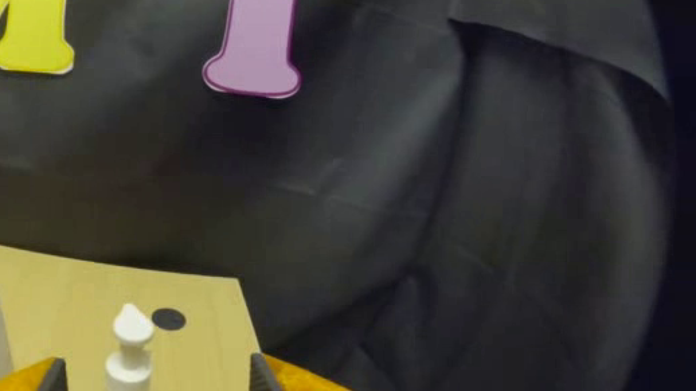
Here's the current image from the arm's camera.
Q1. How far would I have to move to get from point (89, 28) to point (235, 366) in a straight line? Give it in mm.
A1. approx 645 mm

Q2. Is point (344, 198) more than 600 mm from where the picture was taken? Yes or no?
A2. yes

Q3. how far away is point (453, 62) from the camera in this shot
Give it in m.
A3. About 0.922 m from the camera.

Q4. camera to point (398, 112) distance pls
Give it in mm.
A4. The depth is 892 mm.

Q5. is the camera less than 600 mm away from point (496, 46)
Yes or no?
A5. no

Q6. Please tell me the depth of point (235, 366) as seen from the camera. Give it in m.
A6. That's 0.594 m.

